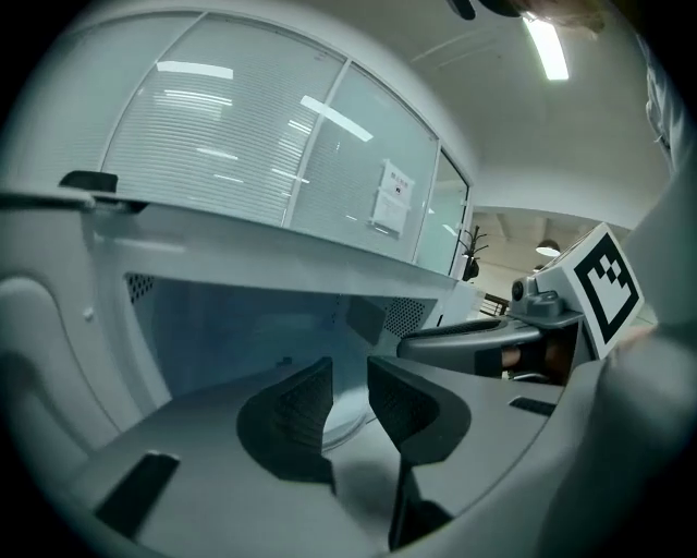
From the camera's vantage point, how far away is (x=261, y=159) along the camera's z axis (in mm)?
621

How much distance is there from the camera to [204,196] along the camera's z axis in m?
0.538

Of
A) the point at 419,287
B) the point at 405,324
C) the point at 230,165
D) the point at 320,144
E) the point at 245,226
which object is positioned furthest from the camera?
the point at 320,144

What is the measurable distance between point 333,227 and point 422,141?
3.639 ft

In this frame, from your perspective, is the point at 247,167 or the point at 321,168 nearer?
the point at 247,167

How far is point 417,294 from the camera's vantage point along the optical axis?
16.7cm

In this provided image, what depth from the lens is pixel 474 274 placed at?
1.610m

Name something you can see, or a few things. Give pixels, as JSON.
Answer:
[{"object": "glass turntable plate", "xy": [342, 420]}]

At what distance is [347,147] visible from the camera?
810mm

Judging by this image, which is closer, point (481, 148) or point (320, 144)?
point (320, 144)

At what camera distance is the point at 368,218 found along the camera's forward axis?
3.309 ft

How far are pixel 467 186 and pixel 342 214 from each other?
186.5 centimetres

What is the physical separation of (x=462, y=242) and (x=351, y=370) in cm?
205.7

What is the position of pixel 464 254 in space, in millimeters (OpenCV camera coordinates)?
(1377, -275, 1733)

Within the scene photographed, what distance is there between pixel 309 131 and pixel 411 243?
41.24 inches

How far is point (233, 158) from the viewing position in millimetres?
554

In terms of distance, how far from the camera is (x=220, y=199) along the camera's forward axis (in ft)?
1.911

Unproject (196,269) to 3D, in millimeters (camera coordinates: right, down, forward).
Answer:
(-71, -4, 60)
